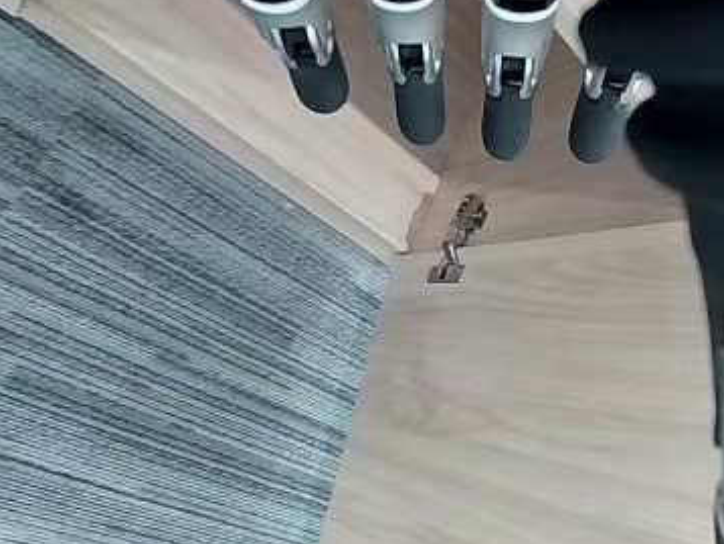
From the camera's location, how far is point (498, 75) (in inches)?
6.43

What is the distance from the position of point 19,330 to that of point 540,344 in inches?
16.94

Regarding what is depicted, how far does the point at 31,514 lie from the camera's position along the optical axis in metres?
0.566

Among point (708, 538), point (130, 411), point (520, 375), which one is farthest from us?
point (130, 411)

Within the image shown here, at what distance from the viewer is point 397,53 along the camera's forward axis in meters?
0.172

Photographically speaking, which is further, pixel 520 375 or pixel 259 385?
pixel 259 385

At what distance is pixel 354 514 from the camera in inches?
24.67

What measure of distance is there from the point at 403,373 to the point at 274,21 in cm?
52.1

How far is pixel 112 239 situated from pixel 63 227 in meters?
0.038

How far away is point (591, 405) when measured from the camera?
0.431 metres

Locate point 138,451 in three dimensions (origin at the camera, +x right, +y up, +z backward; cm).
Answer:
(-20.1, -16.6, -61.1)

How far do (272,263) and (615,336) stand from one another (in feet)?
1.231

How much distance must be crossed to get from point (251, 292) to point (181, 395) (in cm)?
12.1

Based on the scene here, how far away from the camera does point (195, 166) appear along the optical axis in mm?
651

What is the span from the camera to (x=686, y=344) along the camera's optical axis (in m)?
0.386

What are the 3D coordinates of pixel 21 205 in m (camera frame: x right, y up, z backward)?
(-0.276, 0.053, -0.579)

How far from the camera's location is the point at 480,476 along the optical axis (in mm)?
499

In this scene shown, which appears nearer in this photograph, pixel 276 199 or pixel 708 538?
pixel 708 538

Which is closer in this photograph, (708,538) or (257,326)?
(708,538)

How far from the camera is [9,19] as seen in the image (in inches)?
22.94

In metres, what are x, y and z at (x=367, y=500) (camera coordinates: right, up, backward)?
(0.006, -0.226, -0.618)

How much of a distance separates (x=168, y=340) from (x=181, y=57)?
9.99 inches

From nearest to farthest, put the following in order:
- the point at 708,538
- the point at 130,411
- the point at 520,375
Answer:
1. the point at 708,538
2. the point at 520,375
3. the point at 130,411
